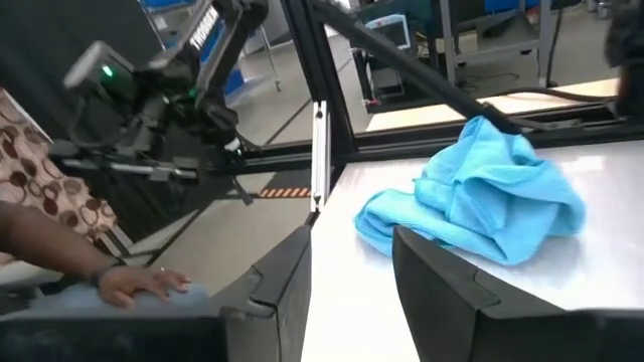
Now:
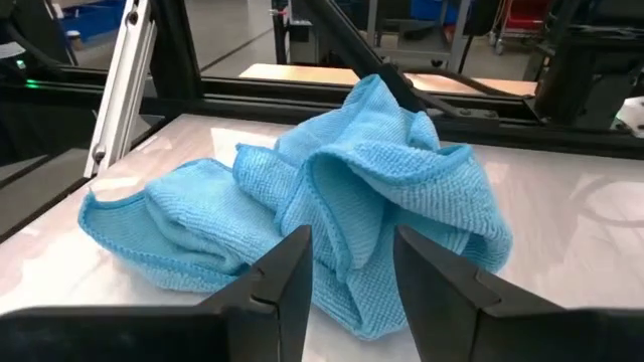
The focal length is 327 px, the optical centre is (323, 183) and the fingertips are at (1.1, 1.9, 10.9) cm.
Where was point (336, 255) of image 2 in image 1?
[485, 226]
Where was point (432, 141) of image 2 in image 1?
[529, 154]
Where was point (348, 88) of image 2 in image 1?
[456, 124]
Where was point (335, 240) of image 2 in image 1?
[483, 219]
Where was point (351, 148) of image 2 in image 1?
[483, 171]
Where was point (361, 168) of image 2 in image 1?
[491, 180]
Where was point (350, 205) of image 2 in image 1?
[488, 200]
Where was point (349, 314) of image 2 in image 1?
[497, 254]
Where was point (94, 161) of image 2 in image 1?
[315, 201]
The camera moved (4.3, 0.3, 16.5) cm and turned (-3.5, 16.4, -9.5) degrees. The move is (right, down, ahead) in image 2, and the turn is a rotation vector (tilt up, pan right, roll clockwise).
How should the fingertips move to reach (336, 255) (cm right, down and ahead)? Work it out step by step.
Match in image 1: (485, 226)
Lens distortion: small, but the point shifts too little to triangulate reliably
Depth by eye ~ 13.6 cm
Right of the camera = (x - centre x) * depth / focal length = (336 - 323) * 13.6 / 327 = 0.5 cm
Down from the camera = (y - centre y) * depth / focal length = (255 - 183) * 13.6 / 327 = 3.0 cm
Offset = (right, down, depth) - fingertips = (0.5, 3.0, 13.6) - (1.1, 1.9, 10.9) = (-0.6, 1.1, 2.7) cm
Between the fingers? no
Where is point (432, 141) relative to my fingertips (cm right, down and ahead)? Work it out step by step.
Match in image 1: (529, 154)
Lens distortion: small
Corrected for the turn = (529, 154) rotated by (3.5, -16.4, 9.5) degrees = (420, 162)
Disparity in y = 162 - 141 = 21 px
Pixels from centre = 162 - 183 = -21 px
Depth = (focal length * move down - pixels from centre * move ahead) / disparity = (327 * 0.3 - (-21) * 16.5) / 21 = (98.1 - (-346.5)) / 21 = 444.6 / 21 = 21.2 cm
Right of the camera = (x - centre x) * depth / focal length = (432 - 323) * 21.2 / 327 = 7.1 cm
Down from the camera = (y - centre y) * depth / focal length = (141 - 183) * 21.2 / 327 = -2.7 cm
Offset = (right, down, depth) - fingertips = (7.1, -2.7, 21.2) - (1.1, 1.9, 10.9) = (6.0, -4.6, 10.3) cm
Between the fingers? no
